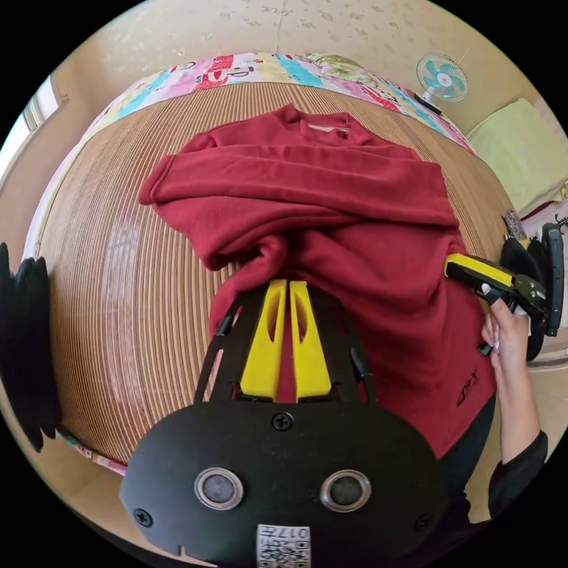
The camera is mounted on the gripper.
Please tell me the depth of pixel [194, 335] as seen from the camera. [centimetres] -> 17.9cm
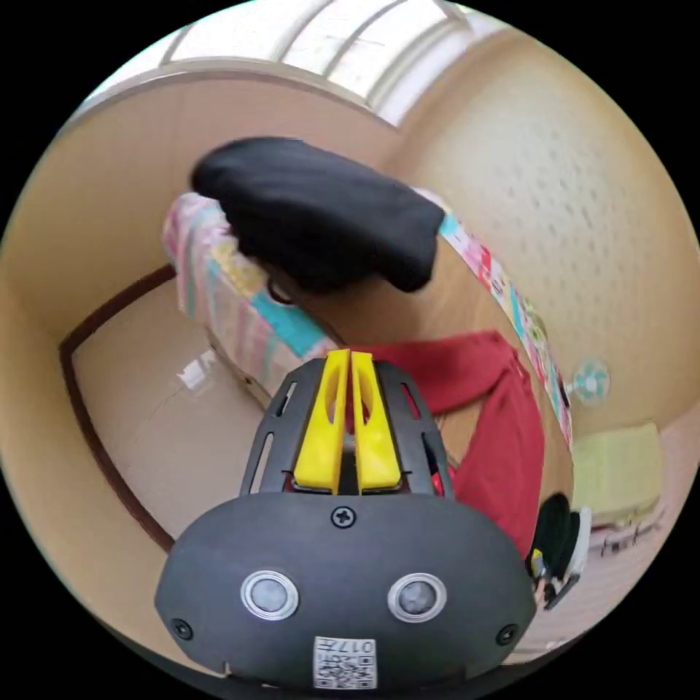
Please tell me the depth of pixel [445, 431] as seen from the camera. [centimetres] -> 50.4cm
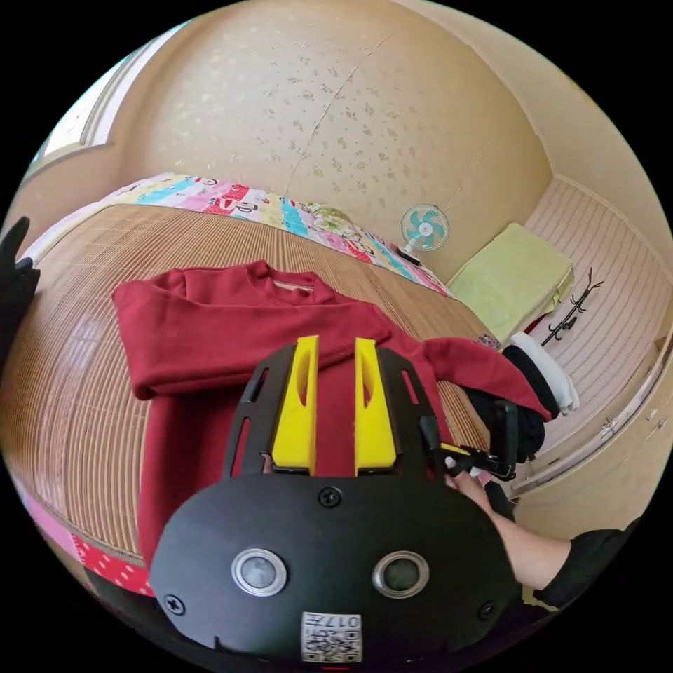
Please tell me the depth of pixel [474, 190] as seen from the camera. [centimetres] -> 158.5cm
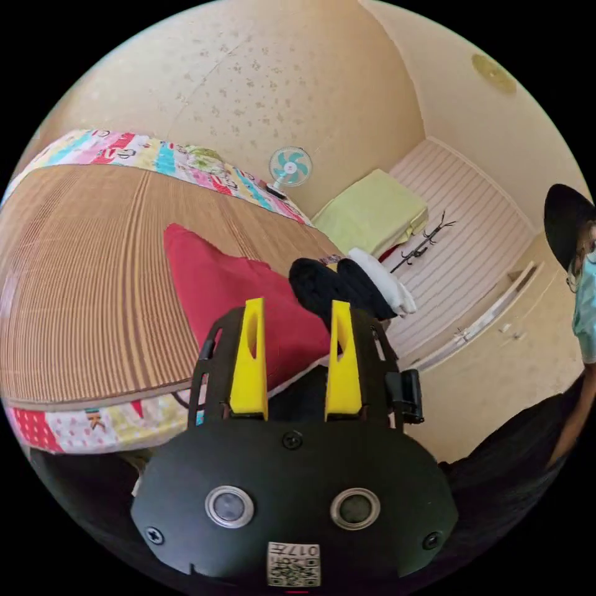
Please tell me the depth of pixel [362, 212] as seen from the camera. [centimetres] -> 249.4cm
